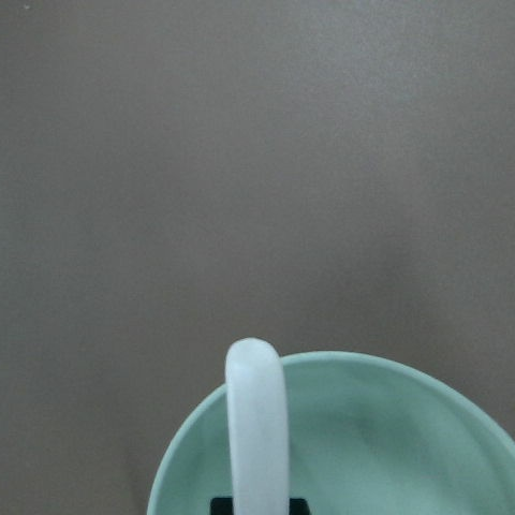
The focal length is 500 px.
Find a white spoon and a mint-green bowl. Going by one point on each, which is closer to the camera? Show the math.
White spoon: pixel (255, 388), depth: about 12.9 cm
Mint-green bowl: pixel (390, 442), depth: about 20.3 cm
Compare the depths: 12.9 < 20.3
Answer: white spoon
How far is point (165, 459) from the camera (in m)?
0.180
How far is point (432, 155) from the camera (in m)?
0.226
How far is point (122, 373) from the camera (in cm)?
25.0
